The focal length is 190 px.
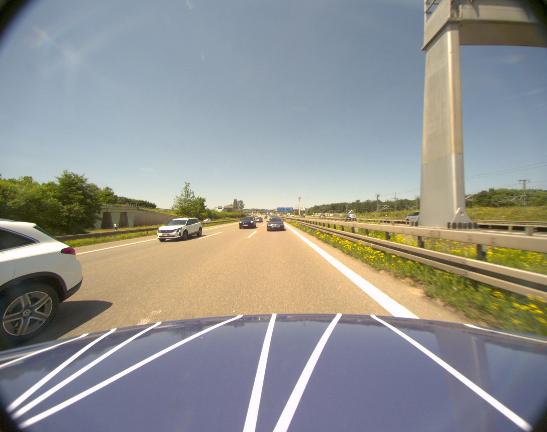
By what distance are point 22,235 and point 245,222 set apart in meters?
21.7

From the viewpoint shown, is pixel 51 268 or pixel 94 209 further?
pixel 94 209

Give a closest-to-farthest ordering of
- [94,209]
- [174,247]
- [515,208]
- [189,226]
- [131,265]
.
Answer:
[131,265], [174,247], [189,226], [94,209], [515,208]

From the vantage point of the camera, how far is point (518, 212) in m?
26.0

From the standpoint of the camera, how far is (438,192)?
550cm

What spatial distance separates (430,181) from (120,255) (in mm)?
12970

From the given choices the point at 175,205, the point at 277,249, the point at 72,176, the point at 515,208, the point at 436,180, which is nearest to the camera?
the point at 436,180

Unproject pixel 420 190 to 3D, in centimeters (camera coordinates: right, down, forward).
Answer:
(465, -88, 614)

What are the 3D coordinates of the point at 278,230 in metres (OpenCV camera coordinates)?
(0.40, 1.28, 19.29)

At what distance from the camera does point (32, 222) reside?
18.6m

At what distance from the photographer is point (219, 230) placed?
24.3 metres

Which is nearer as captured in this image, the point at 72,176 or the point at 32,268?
the point at 32,268

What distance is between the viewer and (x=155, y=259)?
8.16 m

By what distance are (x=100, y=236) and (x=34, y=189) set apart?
13355 mm

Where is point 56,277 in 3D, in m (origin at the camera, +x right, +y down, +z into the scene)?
(-3.23, 0.87, 2.84)

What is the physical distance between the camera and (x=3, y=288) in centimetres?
230

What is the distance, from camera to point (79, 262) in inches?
128

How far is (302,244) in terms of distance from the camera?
1106cm

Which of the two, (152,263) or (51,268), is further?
(152,263)

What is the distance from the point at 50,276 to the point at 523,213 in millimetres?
42070

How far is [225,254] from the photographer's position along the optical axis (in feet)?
28.7

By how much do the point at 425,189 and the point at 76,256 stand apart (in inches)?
339

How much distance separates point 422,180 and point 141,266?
9960 mm
